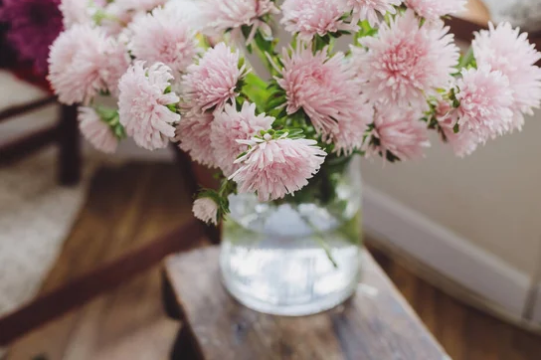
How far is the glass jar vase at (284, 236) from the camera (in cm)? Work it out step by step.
Edge pixels: (349, 158), (348, 298)
Actual size ≈ 18.3 cm
Size in the image = √((349 - 348)² + (298 - 158)²) = 140 px
Focal length ≈ 630 px
Distance from the camera = focal length × actual size / size in the image = 630 × 18.3 / 140 = 82.3 cm
